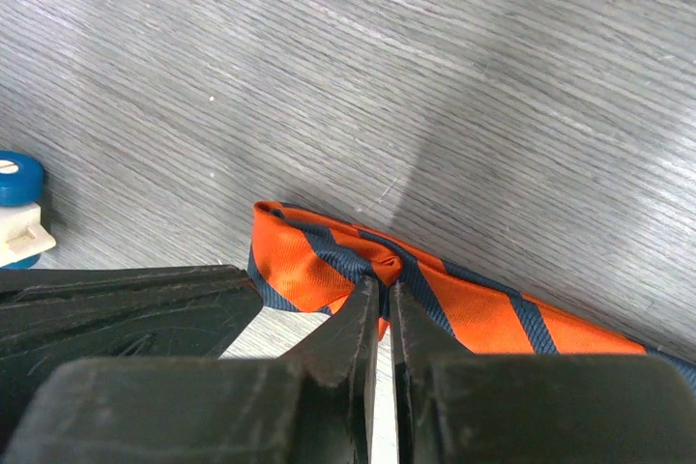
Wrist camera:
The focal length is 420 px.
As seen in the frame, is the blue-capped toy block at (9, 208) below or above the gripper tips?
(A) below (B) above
B
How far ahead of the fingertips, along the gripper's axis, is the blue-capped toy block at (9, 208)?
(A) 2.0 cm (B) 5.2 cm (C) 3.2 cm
B
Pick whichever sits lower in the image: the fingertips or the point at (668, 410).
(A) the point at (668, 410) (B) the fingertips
A
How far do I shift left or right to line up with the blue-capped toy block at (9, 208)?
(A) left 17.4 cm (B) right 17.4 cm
A
